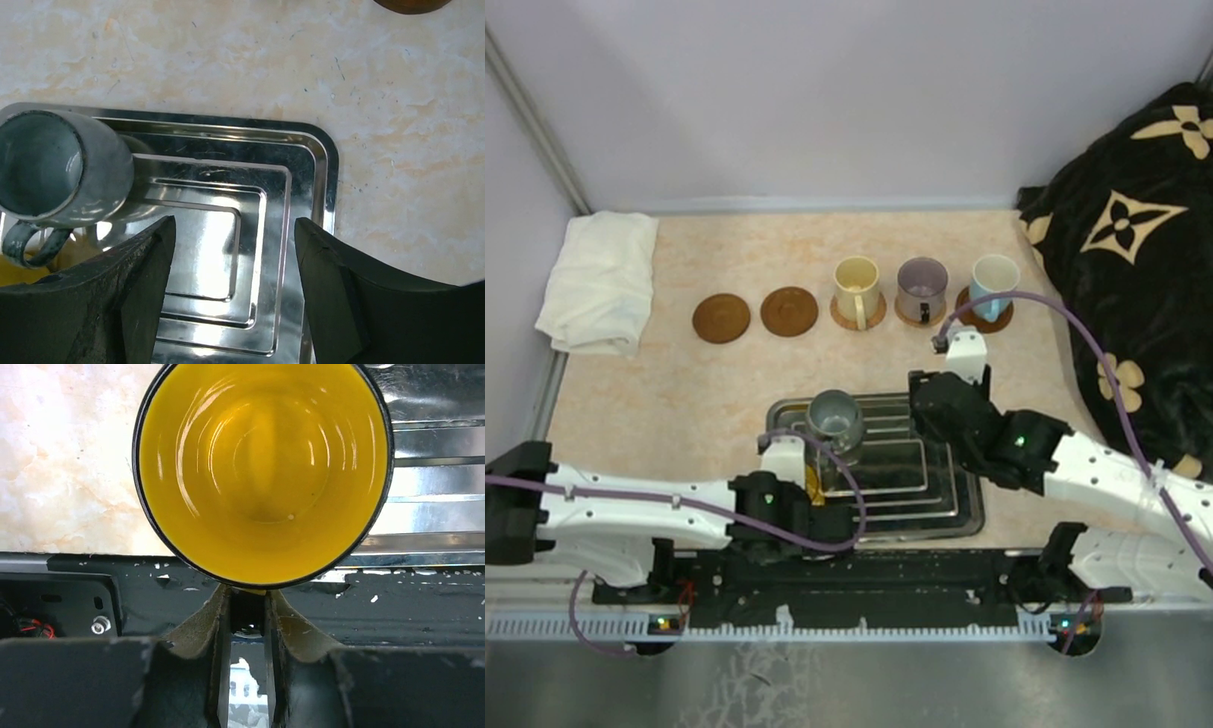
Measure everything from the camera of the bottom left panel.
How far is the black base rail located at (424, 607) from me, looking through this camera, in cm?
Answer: approx. 21.2 cm
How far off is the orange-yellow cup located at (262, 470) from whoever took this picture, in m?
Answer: approx. 0.155 m
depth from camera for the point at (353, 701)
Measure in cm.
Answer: approx. 3.2 cm
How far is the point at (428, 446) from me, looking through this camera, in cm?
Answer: approx. 17.5 cm
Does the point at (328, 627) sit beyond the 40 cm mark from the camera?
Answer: no
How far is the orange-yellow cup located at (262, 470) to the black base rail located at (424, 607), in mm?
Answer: approx. 158 mm
